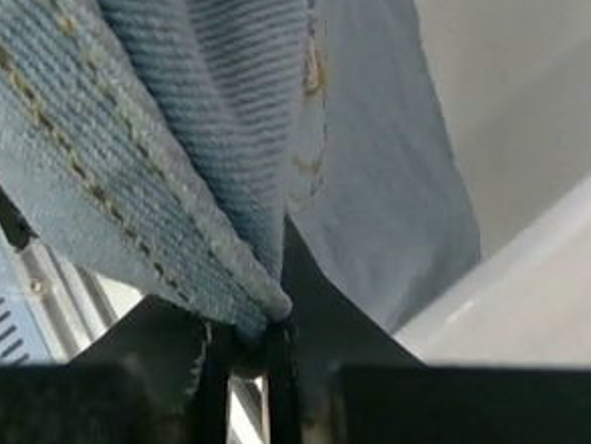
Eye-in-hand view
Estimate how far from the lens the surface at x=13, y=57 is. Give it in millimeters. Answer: The estimated depth of the surface at x=13, y=57 from the camera is 78 millimeters.
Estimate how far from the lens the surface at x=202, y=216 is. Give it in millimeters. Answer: The estimated depth of the surface at x=202, y=216 from the camera is 88 millimeters.
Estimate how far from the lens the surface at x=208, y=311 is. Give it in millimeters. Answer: The estimated depth of the surface at x=208, y=311 from the camera is 94 millimeters.
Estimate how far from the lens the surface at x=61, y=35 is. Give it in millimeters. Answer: The estimated depth of the surface at x=61, y=35 from the camera is 77 millimeters.
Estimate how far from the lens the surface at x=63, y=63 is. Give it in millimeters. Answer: The estimated depth of the surface at x=63, y=63 from the camera is 78 millimeters.
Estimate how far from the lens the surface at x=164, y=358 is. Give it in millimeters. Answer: The estimated depth of the surface at x=164, y=358 from the camera is 82 millimeters.
